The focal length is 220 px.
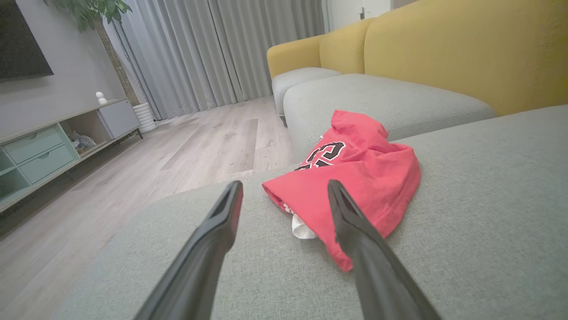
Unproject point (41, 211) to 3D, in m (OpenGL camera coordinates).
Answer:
(-1.617, -0.279, -1.362)

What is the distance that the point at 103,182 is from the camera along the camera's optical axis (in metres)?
1.604

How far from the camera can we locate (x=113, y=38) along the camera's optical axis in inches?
113.91

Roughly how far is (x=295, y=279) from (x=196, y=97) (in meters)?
3.708

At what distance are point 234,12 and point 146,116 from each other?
1875 millimetres

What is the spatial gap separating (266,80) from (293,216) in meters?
3.453

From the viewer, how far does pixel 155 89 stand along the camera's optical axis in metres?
3.276

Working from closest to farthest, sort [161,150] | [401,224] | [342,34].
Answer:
1. [401,224]
2. [342,34]
3. [161,150]

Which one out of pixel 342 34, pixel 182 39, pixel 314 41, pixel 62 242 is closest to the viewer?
pixel 62 242

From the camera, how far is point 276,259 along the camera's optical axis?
23.2cm

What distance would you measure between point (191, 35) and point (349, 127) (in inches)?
139.04

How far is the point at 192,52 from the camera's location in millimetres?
3128

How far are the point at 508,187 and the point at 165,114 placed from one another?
3.976 m

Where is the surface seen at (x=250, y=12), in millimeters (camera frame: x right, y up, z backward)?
(-468, 2210, -2981)

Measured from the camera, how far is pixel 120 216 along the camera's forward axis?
3.678 feet

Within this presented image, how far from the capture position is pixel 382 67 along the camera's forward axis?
1270 millimetres

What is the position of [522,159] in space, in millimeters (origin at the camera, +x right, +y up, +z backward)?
(327, 14, -280)

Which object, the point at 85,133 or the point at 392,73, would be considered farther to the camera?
the point at 85,133

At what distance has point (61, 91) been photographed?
1975mm

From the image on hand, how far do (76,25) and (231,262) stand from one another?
11.425 ft

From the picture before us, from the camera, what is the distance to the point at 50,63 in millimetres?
1907

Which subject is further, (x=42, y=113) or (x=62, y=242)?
(x=42, y=113)

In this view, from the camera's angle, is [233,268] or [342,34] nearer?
[233,268]
